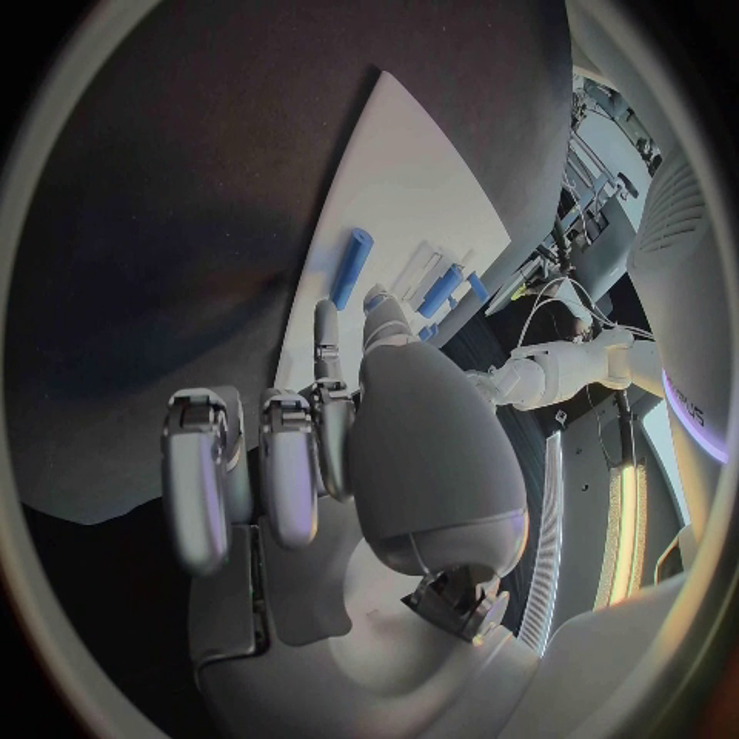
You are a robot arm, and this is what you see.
Question: pixel [524, 453] further from lens than pixel [214, 377]
Write 1 for yes and 0 for no.
Answer: 1

Question: need distance pixel [207, 222] to pixel [197, 325]
Answer: Roughly 55 millimetres.

Question: Which one's further back, pixel [522, 433] or pixel [265, 357]?
Answer: Pixel [522, 433], by depth.

Question: How much more distant from the viewpoint is pixel [397, 262] than pixel [197, 325]?
Answer: Approximately 74 millimetres.

Question: How far back from the lens is pixel [207, 222]?
Answer: Its depth is about 66 millimetres.

